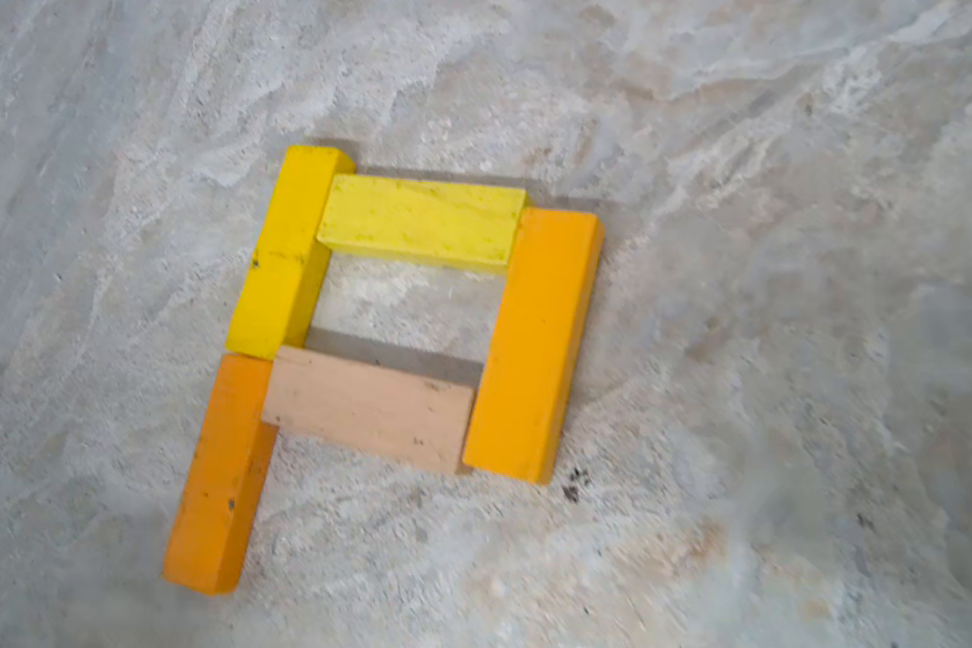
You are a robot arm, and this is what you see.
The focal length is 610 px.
1. Distance of the yellow block at (538,330) from the lens?
220 mm.
2. Tell me if the orange block at (228,467) is wider than 20 mm. True or false?
True.
3. Camera distance of the yellow side bar at (283,281)?
266 mm.
4. Is the yellow block at (538,330) small enough across to fit a 20 mm opening? True or false?
False.
5. Along its longest axis, how long is the yellow block at (538,330)?
91 mm.
6. Please estimate how far the orange block at (228,467) lies from the yellow side bar at (283,281).
75 mm.
